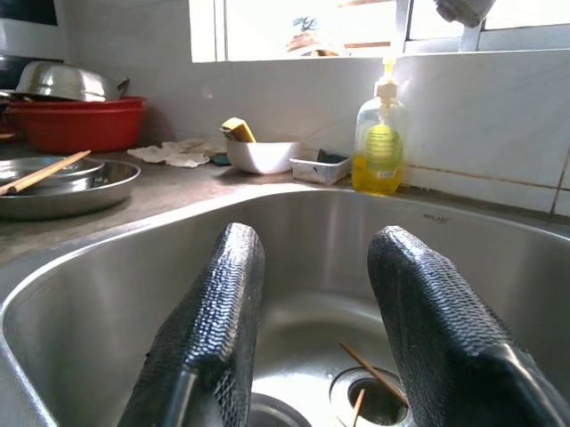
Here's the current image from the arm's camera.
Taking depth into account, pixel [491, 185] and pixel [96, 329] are 48.6 cm apart.
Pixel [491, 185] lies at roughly 47.0 cm from the camera.
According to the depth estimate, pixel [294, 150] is 58.5 cm from the camera.
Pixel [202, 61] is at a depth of 77.1 cm.
